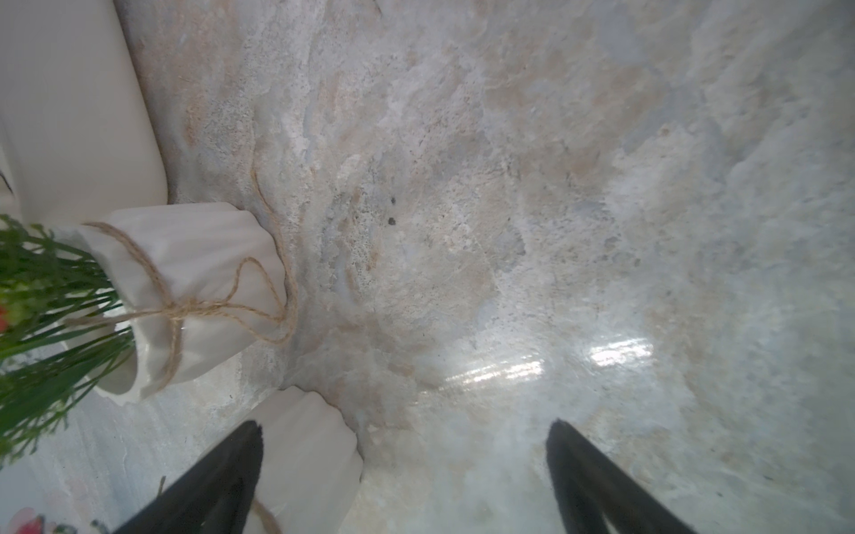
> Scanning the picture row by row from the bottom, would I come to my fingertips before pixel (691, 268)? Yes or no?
yes
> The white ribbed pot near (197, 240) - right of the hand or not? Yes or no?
no
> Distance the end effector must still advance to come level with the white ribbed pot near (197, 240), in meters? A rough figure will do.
0.09 m
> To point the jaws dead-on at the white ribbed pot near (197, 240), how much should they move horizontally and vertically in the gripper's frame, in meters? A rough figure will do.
left by 0.12 m; up by 0.03 m
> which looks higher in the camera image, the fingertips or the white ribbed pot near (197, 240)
the white ribbed pot near (197, 240)
